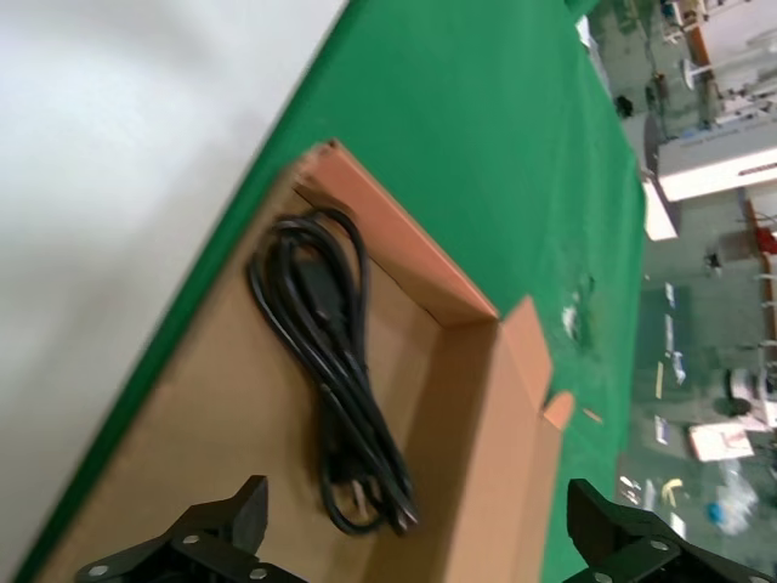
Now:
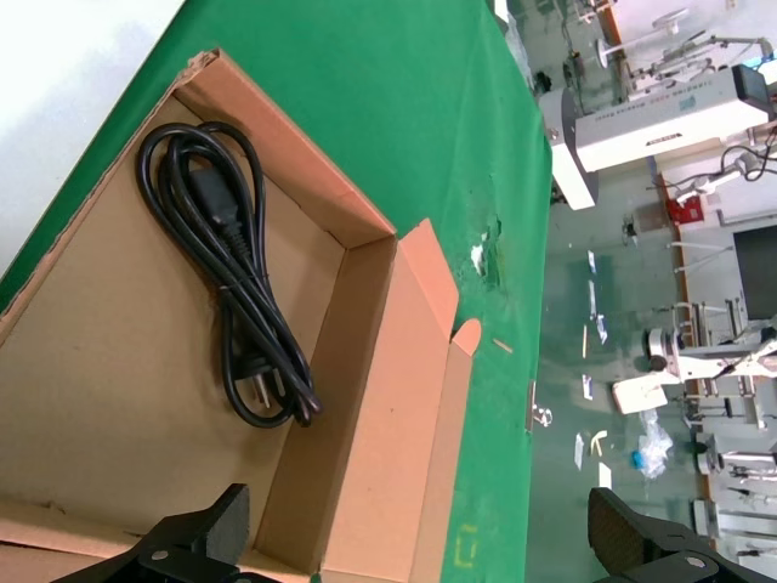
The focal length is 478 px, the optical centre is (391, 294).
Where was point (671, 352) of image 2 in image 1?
[758, 396]
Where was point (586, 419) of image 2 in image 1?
[658, 464]
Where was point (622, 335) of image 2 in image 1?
[700, 373]
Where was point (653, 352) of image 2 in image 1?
[736, 395]
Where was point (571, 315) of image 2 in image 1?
[644, 349]
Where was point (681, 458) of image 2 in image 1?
[765, 513]
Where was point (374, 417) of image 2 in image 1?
[470, 522]
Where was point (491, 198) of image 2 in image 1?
[584, 254]
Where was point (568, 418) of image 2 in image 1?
[638, 462]
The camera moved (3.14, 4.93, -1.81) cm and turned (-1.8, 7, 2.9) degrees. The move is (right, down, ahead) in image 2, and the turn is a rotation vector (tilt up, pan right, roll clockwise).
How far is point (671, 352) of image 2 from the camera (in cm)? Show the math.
Same point in image 1: (758, 396)
Lens distortion: small
Corrected for the turn = (758, 396) rotated by (1.8, -7, -2.9) degrees = (675, 357)
Parallax in y = 357 - 352 = 5 px, too small to triangulate
Estimated depth ≈ 495.3 cm
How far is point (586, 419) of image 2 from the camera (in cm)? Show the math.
Same point in image 1: (658, 464)
Lens distortion: small
Corrected for the turn = (658, 464) rotated by (1.8, -7, -2.9) degrees = (591, 427)
Parallax in y = 427 - 419 = 8 px, too small to triangulate
Estimated depth ≈ 319.5 cm
